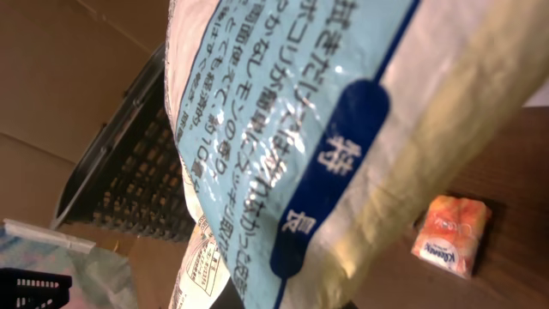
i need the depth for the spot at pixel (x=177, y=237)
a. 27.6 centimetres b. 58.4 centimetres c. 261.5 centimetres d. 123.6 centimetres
b.
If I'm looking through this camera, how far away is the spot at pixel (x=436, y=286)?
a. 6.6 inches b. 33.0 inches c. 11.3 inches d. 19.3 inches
c.
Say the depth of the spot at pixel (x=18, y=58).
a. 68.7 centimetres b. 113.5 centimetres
a.
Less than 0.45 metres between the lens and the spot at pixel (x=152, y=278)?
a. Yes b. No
b.
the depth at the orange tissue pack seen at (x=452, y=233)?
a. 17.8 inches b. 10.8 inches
b.
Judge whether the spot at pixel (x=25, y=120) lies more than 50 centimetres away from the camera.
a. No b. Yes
b.
